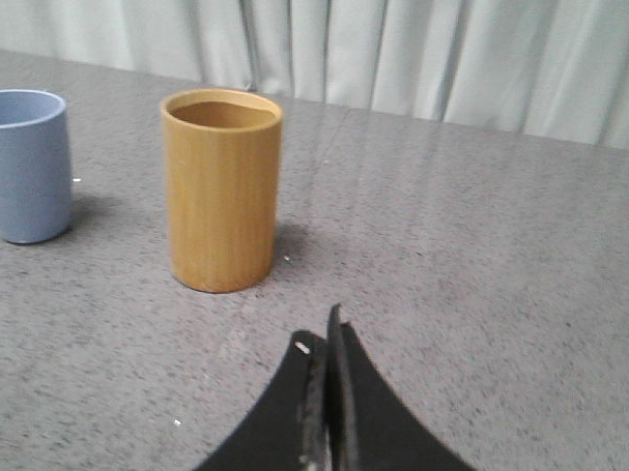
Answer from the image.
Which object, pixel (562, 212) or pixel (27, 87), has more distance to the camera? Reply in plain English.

pixel (27, 87)

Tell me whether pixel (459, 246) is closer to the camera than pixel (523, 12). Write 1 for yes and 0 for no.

1

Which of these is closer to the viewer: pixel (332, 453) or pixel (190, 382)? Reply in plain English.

Pixel (332, 453) is nearer.

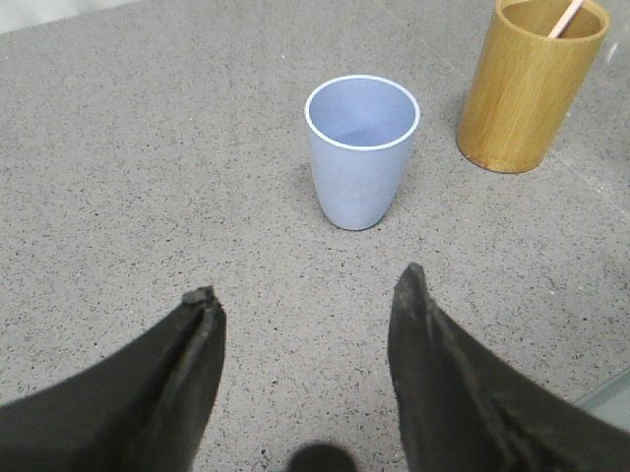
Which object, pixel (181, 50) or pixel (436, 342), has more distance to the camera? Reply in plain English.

pixel (181, 50)

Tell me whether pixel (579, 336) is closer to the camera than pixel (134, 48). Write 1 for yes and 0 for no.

1

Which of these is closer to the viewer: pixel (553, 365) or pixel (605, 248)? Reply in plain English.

Pixel (553, 365) is nearer.

